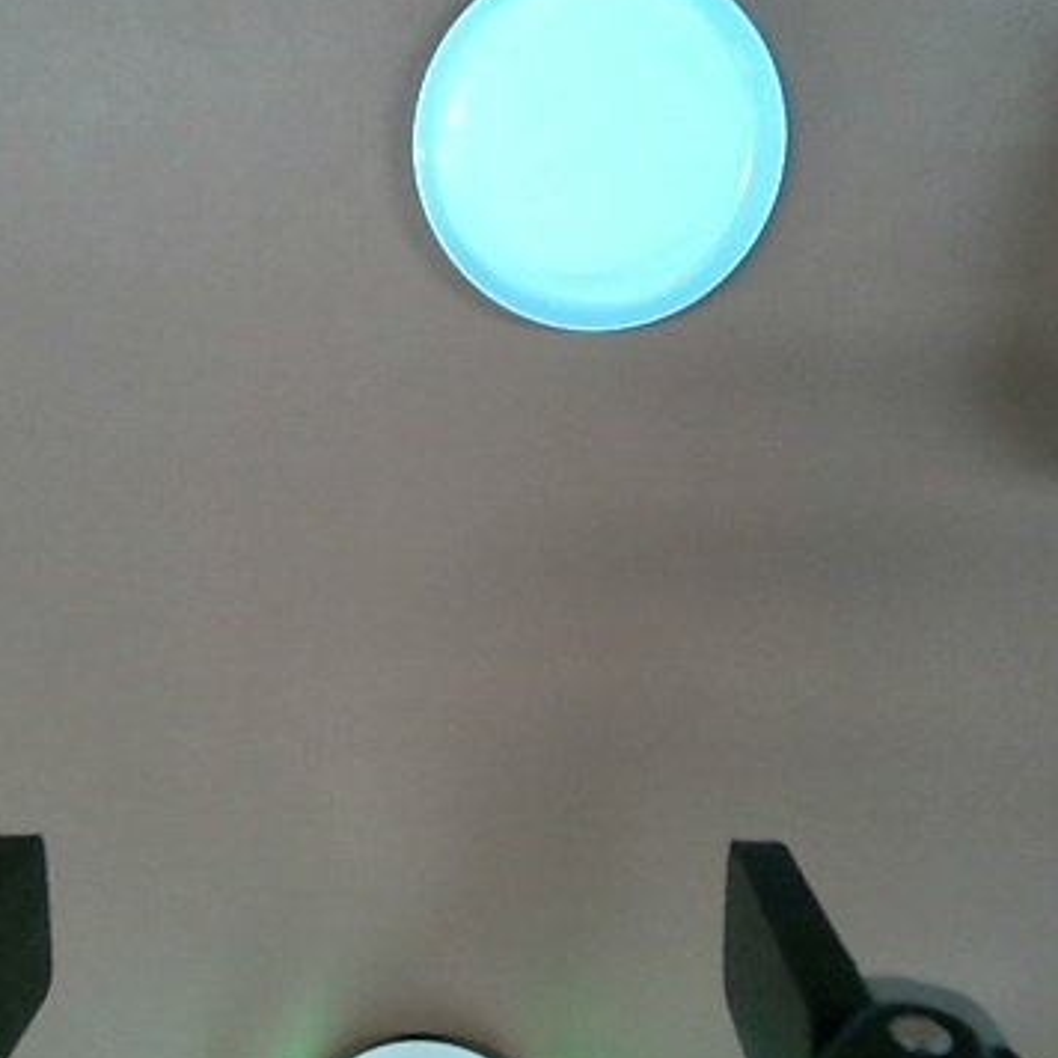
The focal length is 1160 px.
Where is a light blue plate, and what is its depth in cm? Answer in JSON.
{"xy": [604, 99], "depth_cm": 58.0}
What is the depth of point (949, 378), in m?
0.62
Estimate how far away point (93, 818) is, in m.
0.69
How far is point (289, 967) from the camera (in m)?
0.71
